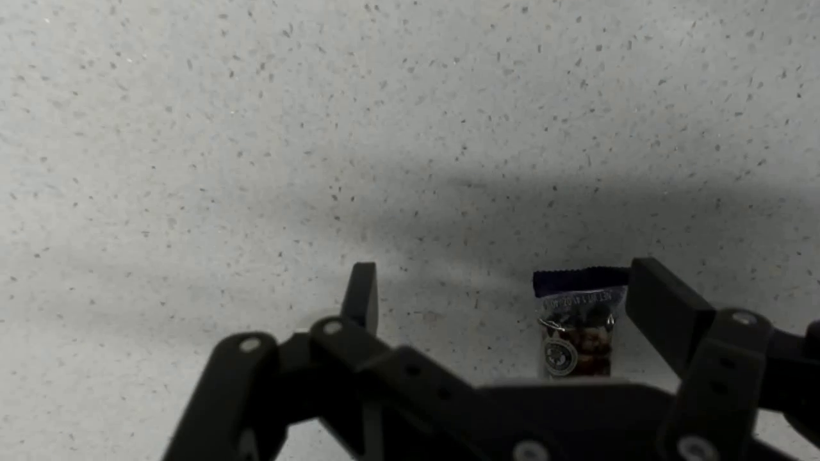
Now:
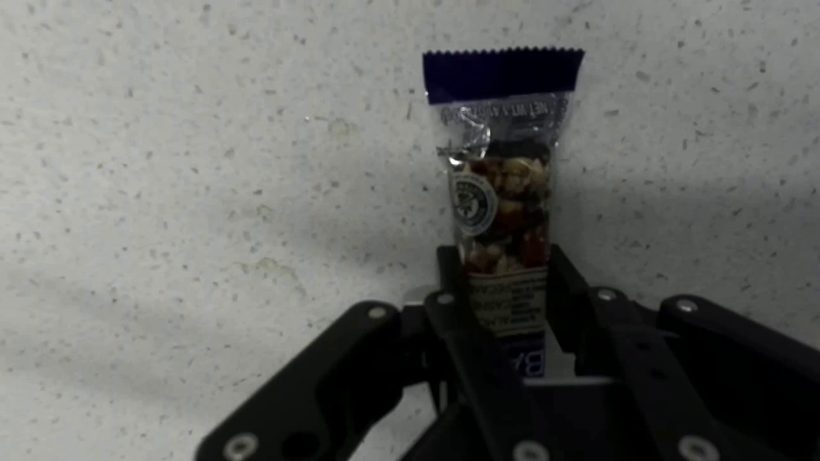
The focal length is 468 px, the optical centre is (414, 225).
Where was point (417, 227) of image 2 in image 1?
[485, 372]
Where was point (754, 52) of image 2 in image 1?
[697, 255]
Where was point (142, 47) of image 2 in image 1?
[300, 280]
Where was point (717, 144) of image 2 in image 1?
hidden
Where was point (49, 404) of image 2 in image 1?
out of view
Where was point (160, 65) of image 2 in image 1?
[311, 290]
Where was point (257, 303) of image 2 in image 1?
hidden
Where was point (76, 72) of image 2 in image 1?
[255, 298]
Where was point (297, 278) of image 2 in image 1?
hidden
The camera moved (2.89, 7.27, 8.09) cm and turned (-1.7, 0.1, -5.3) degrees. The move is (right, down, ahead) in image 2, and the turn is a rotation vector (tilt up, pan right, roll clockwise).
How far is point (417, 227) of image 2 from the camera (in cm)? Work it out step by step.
Same point in image 1: (485, 372)
Lens distortion: small
With the camera's turn undone = (485, 372) rotated by (1.7, -0.1, 5.3) degrees = (470, 363)
Shift in y = 363 - 227 = 136 px
Pixels from centre = 363 - 225 = 138 px
Depth = (focal length * move down - pixels from centre * move ahead) / shift = (468 * 7.27 - 138 * 8.09) / 136 = (3402.36 - 1116.42) / 136 = 2285.94 / 136 = 16.8 cm
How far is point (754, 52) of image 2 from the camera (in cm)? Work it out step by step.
Same point in image 1: (697, 255)
Lens distortion: small
With the camera's turn undone = (697, 255) rotated by (1.7, -0.1, 5.3) degrees = (692, 267)
Shift in y = 267 - 52 = 215 px
Pixels from centre = 267 - 225 = 42 px
Depth = (focal length * move down - pixels from centre * move ahead) / shift = (468 * 7.27 - 42 * 8.09) / 215 = (3402.36 - 339.78) / 215 = 3062.58 / 215 = 14.2 cm
